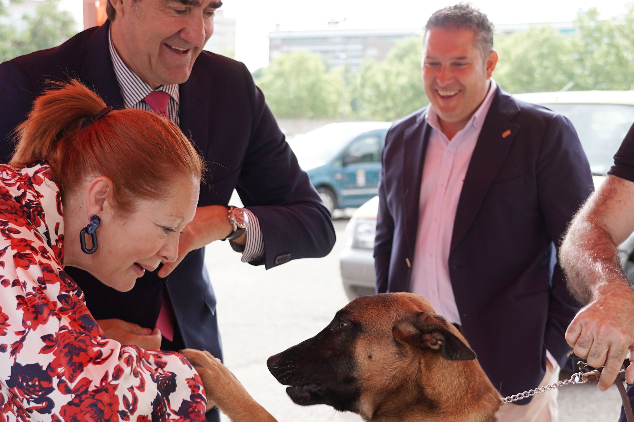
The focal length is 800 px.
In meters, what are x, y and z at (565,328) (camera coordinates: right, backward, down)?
(1.13, -3.55, 0.53)

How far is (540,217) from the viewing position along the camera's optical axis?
3594 millimetres

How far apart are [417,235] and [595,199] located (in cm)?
147

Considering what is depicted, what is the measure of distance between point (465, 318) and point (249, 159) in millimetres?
1413

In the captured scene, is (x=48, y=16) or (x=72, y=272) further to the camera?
(x=48, y=16)

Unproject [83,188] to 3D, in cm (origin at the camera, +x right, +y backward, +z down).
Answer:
(-47, -168, -5)

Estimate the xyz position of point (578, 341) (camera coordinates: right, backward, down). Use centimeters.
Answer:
(65, -193, 32)

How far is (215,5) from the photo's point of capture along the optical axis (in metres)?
2.38

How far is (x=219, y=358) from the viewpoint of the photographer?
2.69m

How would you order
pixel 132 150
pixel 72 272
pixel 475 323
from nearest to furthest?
pixel 132 150
pixel 72 272
pixel 475 323

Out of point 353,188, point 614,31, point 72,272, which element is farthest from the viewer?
point 614,31

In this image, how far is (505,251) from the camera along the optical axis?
3.53m

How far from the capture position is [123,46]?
7.82 feet

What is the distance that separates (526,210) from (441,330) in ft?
4.93

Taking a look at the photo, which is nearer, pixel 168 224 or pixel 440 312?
pixel 168 224

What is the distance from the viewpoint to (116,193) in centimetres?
164

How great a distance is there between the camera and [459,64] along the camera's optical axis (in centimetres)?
375

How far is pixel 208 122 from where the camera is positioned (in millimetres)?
2472

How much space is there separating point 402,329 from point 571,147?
1752 millimetres

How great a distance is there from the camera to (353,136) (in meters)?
15.9

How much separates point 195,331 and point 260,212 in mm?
410

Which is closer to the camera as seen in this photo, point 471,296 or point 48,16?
point 471,296

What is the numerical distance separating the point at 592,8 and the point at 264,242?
44499mm
